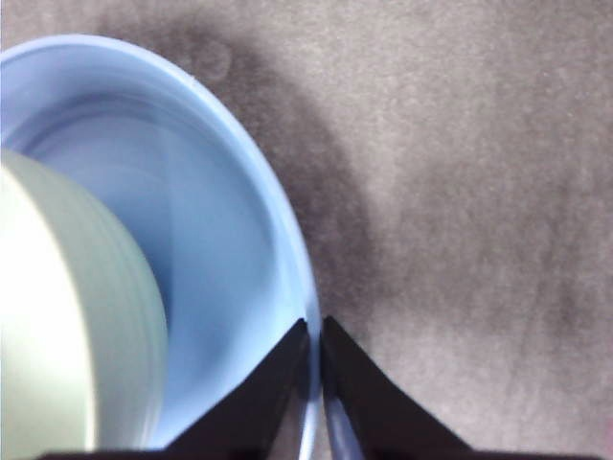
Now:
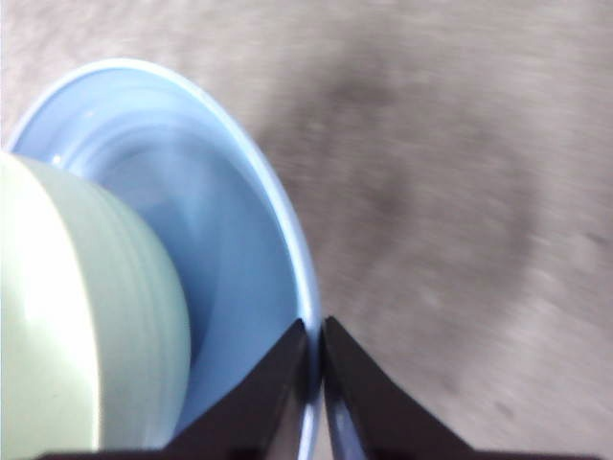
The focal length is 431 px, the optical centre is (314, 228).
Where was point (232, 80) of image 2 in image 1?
out of view
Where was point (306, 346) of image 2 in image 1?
on the gripper
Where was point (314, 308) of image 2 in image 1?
moved
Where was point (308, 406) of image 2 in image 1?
moved
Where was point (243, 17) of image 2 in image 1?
out of view
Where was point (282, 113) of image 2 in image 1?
out of view
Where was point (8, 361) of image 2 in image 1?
out of view
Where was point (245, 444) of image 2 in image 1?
on the gripper
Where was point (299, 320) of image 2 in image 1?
on the gripper
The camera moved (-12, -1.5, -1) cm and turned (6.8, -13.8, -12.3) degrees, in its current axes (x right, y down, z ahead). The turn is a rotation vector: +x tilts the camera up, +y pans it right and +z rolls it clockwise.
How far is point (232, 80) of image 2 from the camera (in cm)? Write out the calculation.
Same point in image 1: out of view, so can't triangulate
Estimated depth ≈ 32.7 cm
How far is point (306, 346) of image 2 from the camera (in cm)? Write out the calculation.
Same point in image 1: it moves with the camera, so can't triangulate
Estimated depth ≈ 10.7 cm
